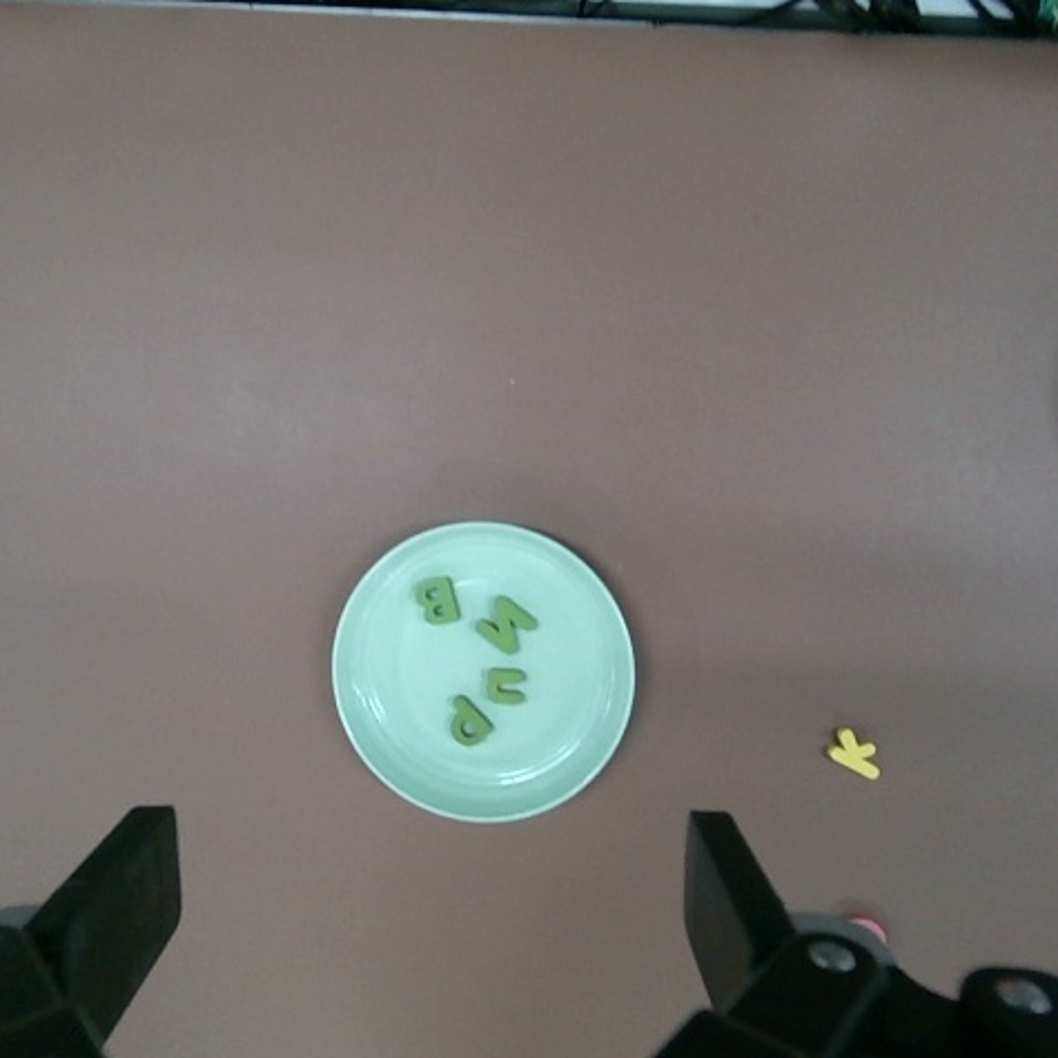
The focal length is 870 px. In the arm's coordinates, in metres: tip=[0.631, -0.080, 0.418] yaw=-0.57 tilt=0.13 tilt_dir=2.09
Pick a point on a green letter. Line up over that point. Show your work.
Green letter: pixel (511, 613)
Spot straight below the gripper: (541, 605)
Error right in the image ≈ -0.021 m
Error up in the image ≈ -0.004 m
Image right, in the arm's axes = (cos(yaw), sin(yaw)) = (cos(-0.57), sin(-0.57)) = (0.842, -0.540)
Image up, in the arm's axes = (-sin(yaw), cos(yaw)) = (0.540, 0.842)
Move = error right × image right + error up × image up = -0.021 × (0.842, -0.540) + (-0.004) × (0.540, 0.842) = (-0.020, 0.008) m
Goal = tip + move = (0.631, -0.080) + (-0.020, 0.008) = (0.611, -0.072) m
Length of the move = √((-0.020)² + 0.008²) = 0.022 m
Lined up before the move (within 0.02 m)? 0.022 ≥ 0.02, so no
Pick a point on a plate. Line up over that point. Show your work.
Plate: pixel (482, 662)
Spot straight below the gripper: (541, 605)
Error right in the image ≈ -0.042 m
Error up in the image ≈ -0.039 m
Image right, in the arm's axes = (cos(yaw), sin(yaw)) = (cos(-0.57), sin(-0.57)) = (0.842, -0.540)
Image up, in the arm's axes = (-sin(yaw), cos(yaw)) = (0.540, 0.842)
Move = error right × image right + error up × image up = -0.042 × (0.842, -0.540) + (-0.039) × (0.540, 0.842) = (-0.056, -0.010) m
Goal = tip + move = (0.631, -0.080) + (-0.056, -0.010) = (0.575, -0.090) m
Length of the move = √((-0.056)² + (-0.010)²) = 0.057 m
Lined up before the move (within 0.02 m)? 0.057 ≥ 0.02, so no
